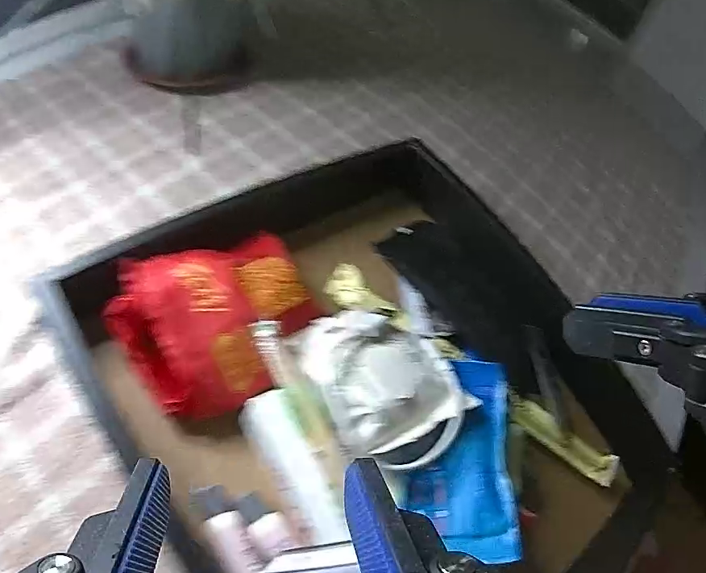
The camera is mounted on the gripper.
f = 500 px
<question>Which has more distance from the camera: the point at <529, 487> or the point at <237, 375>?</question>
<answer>the point at <529, 487></answer>
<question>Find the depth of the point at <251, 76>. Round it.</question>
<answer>50 centimeters</answer>
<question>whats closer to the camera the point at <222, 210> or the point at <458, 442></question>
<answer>the point at <458, 442></answer>
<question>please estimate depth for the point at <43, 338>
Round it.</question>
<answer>28 centimeters</answer>
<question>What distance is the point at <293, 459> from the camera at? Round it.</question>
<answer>25 centimeters</answer>
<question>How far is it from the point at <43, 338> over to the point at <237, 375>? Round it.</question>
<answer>14 centimeters</answer>
